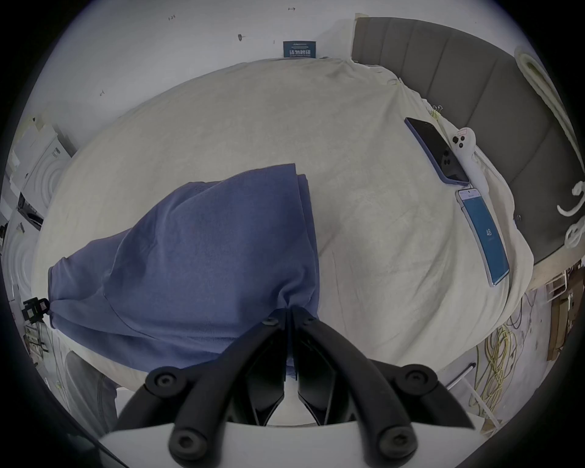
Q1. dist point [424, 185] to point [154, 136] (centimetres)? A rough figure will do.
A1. 52

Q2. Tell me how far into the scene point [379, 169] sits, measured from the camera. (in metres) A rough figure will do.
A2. 0.19

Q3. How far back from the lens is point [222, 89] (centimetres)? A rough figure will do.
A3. 34

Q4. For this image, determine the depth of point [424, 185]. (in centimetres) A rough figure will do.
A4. 18

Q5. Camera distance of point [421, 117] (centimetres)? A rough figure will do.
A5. 25

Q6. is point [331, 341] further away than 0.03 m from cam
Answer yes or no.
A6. yes

